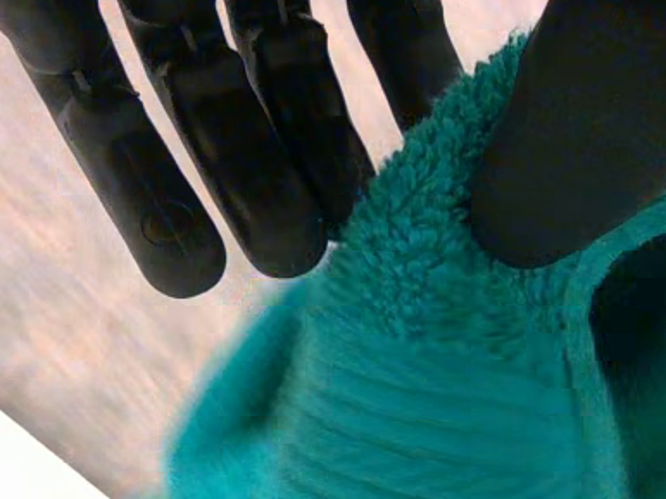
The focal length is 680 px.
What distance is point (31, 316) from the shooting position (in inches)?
17.71

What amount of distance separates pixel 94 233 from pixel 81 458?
0.15 meters

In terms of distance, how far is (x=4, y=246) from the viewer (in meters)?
0.44

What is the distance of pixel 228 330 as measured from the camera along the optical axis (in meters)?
0.47

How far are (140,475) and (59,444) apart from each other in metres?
0.06

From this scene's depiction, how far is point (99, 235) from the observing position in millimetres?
451

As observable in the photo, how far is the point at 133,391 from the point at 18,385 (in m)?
0.07

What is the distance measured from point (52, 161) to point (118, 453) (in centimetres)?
20.1

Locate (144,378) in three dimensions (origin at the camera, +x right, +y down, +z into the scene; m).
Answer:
(-0.129, 0.089, 0.464)

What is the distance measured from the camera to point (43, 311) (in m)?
0.45

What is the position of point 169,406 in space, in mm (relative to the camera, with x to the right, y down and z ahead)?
(-112, 109, 469)

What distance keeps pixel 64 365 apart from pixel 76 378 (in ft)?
0.04

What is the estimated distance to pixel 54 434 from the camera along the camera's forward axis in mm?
458

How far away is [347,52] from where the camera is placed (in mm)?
464

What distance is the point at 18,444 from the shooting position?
0.42 meters

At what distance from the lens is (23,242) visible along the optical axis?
44.5 centimetres

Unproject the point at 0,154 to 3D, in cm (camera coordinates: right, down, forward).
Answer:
(-20.9, -5.9, 43.8)
